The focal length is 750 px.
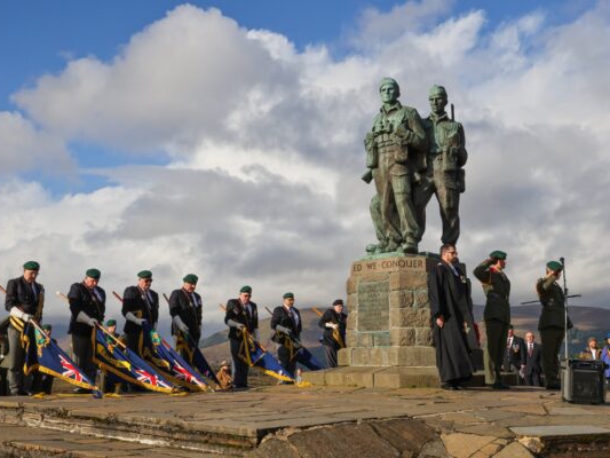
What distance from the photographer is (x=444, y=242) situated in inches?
501

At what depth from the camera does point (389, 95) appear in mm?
12557

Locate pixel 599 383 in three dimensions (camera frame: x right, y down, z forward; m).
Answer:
(3.05, 1.60, 7.76)

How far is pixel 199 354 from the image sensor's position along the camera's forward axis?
12776 millimetres

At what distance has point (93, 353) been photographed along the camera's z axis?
36.0 ft

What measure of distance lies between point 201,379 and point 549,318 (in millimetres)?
5037

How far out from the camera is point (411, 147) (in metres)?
12.3

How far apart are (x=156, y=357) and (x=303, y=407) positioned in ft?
14.8

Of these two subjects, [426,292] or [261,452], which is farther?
[426,292]

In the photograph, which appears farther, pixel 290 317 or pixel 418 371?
pixel 290 317

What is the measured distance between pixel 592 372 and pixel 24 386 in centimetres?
789

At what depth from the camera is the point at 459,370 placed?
947cm

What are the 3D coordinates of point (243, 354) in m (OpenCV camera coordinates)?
(-1.12, 2.27, 13.59)

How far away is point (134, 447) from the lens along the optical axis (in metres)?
6.24

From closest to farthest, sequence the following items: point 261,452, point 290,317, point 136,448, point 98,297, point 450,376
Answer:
point 261,452 < point 136,448 < point 450,376 < point 98,297 < point 290,317

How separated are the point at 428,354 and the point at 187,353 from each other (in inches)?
162

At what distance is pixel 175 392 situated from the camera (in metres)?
10.5

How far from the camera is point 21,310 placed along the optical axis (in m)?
10.9

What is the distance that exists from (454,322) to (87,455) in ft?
17.3

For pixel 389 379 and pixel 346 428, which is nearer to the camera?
pixel 346 428

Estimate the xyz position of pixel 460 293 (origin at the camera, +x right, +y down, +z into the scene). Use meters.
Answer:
(2.03, 0.84, 9.75)

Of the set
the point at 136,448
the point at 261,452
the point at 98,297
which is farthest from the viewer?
the point at 98,297

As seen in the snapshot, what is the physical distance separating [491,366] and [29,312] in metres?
6.70
